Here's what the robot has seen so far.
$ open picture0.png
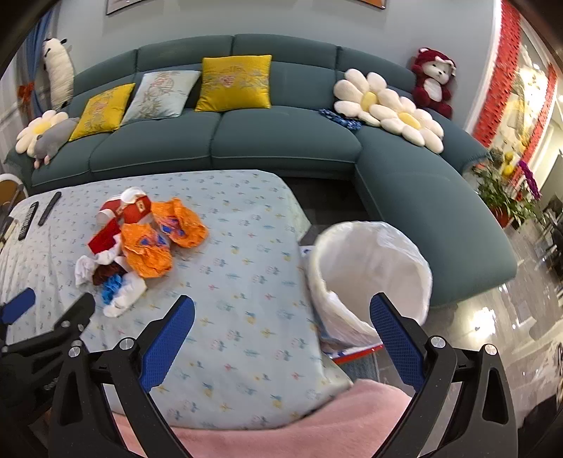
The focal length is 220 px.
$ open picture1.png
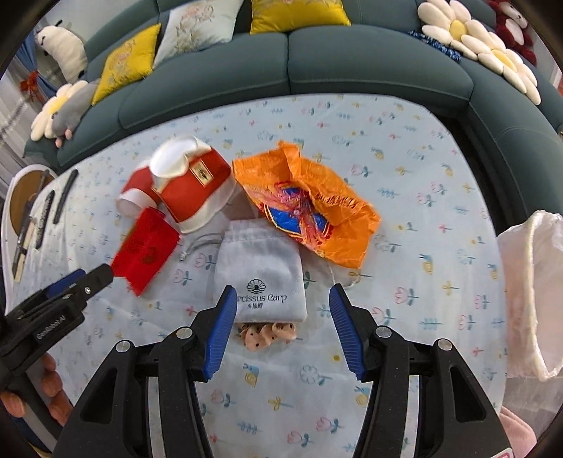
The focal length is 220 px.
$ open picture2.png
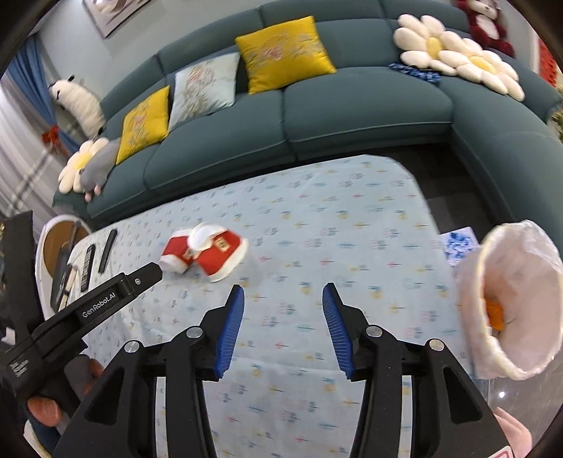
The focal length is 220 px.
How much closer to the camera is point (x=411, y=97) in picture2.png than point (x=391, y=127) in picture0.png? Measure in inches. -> 18.9 in
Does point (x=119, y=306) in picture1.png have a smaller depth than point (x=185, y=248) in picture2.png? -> Yep
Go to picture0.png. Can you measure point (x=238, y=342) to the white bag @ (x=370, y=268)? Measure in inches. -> 14.2 in
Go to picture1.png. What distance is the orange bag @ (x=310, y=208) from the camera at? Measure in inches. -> 8.0 in
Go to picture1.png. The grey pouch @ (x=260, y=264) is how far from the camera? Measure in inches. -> 7.2 in
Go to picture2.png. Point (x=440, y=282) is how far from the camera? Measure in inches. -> 9.5 in
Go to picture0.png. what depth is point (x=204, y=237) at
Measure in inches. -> 15.9 in
